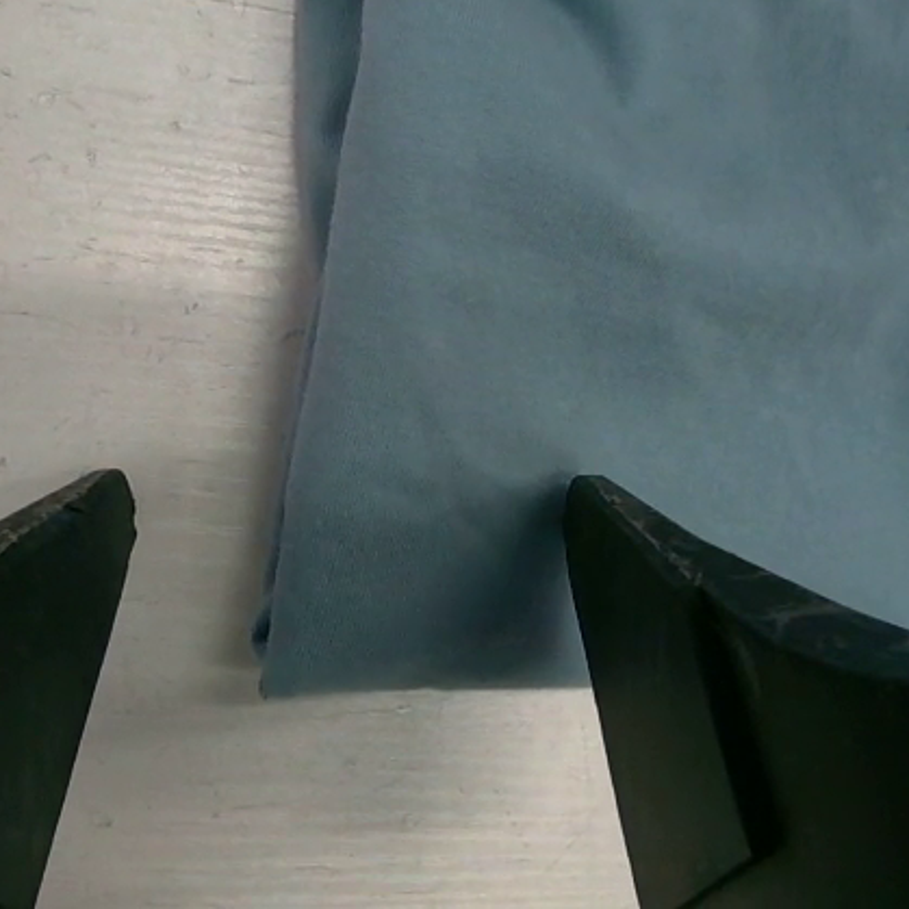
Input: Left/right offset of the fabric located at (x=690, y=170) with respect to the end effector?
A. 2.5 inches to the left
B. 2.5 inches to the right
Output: B
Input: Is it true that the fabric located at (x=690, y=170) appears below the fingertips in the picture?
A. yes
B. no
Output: B
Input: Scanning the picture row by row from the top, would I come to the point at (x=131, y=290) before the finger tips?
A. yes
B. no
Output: A
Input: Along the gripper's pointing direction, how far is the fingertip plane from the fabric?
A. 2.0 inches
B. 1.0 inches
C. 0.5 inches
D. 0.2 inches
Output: A
